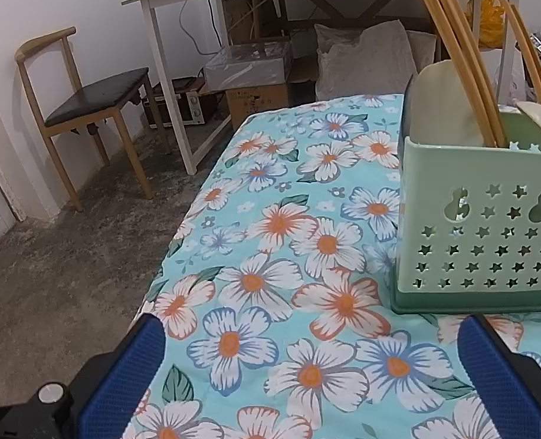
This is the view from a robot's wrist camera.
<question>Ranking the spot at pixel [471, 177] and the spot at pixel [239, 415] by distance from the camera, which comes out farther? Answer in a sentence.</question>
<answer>Of the spot at pixel [471, 177] and the spot at pixel [239, 415], the camera is farther from the spot at pixel [239, 415].</answer>
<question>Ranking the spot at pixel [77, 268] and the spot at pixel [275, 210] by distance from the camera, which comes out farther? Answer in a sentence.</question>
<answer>Of the spot at pixel [77, 268] and the spot at pixel [275, 210], the camera is farther from the spot at pixel [77, 268].</answer>
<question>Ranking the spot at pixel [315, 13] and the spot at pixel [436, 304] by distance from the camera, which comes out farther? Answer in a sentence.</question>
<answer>Of the spot at pixel [315, 13] and the spot at pixel [436, 304], the camera is farther from the spot at pixel [315, 13].</answer>
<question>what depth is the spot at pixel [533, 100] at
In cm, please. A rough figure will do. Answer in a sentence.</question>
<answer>The range from the camera to the spot at pixel [533, 100] is 125 cm.</answer>
